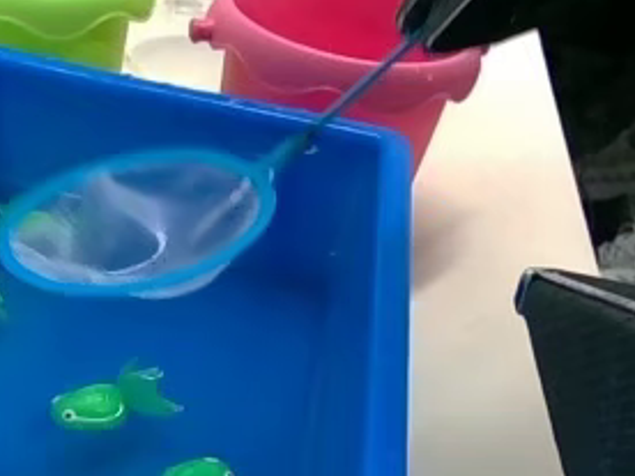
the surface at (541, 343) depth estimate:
0.101 m.
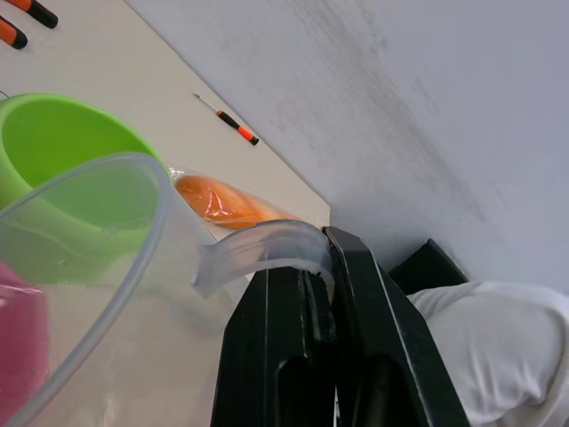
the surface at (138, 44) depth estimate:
0.507 m.
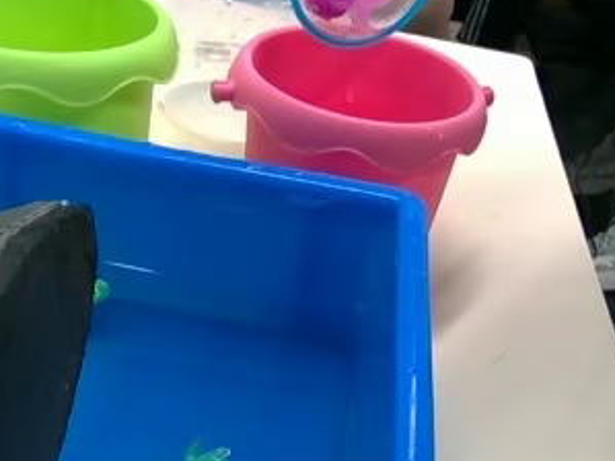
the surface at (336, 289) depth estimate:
0.299 m.
